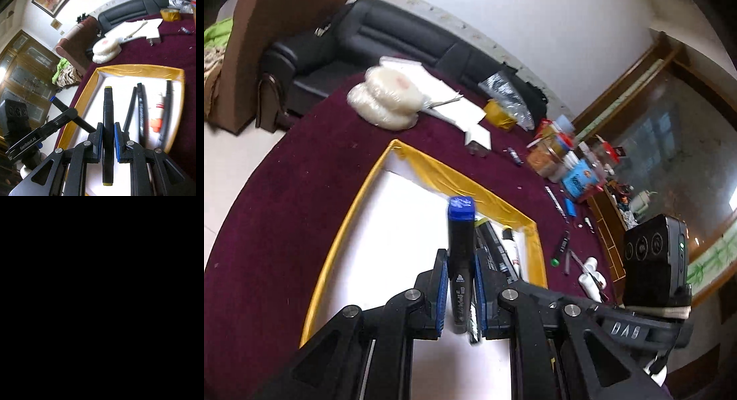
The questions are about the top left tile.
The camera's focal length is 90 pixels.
**Question:** Please tell me the depth of the yellow-rimmed tray at [136, 70] as seen from the camera.
**Answer:** It's 0.18 m away.

**Question:** Please tell me the depth of the spot at pixel [114, 84] as seen from the camera.
**Answer:** It's 0.24 m away.

**Question:** Please tell me the depth of the spot at pixel [69, 65] as seen from the camera.
**Answer:** It's 1.79 m away.

**Question:** Please tell me the depth of the spot at pixel [61, 80] as seen from the camera.
**Answer:** It's 1.91 m away.

